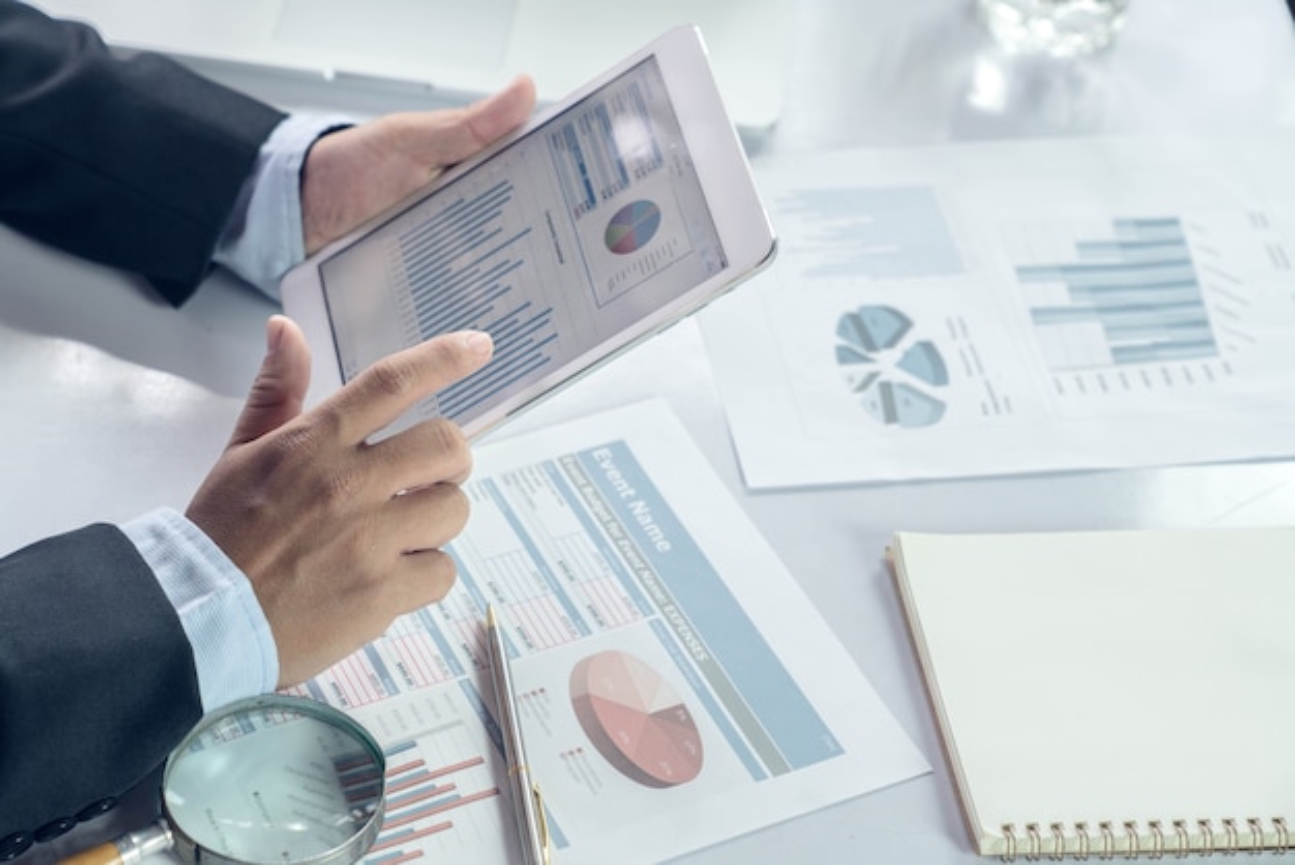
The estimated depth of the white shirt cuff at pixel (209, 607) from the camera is eight hundred eighty-five millimetres.
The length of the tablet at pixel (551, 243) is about one hundred ninety millimetres.
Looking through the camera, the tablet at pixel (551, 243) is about nine hundred eighty millimetres away.
